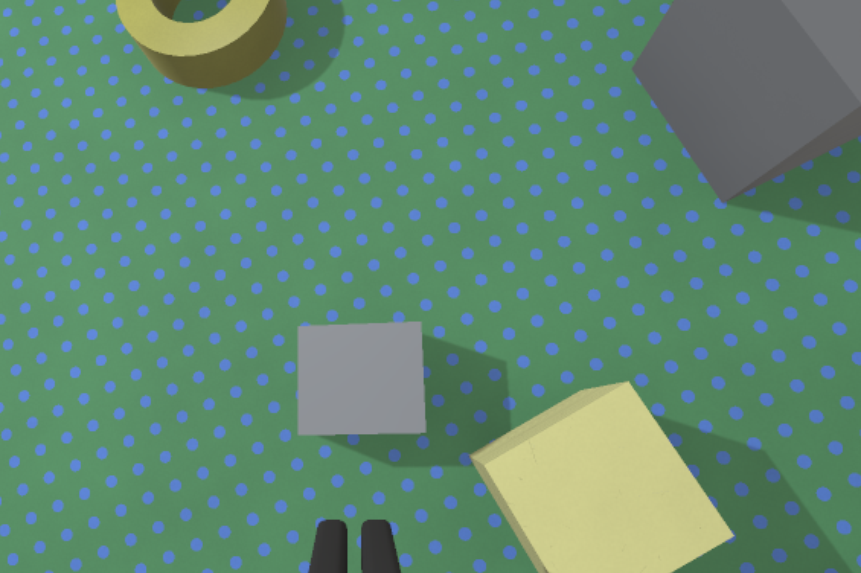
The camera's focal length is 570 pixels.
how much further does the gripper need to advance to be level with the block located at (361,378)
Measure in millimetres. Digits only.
51
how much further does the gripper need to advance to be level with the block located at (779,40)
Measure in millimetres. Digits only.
42
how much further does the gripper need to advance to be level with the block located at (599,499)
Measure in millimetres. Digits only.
18
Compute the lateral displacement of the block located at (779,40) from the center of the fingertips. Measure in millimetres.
102 right
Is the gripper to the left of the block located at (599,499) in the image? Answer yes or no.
yes
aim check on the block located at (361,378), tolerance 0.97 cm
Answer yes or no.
no
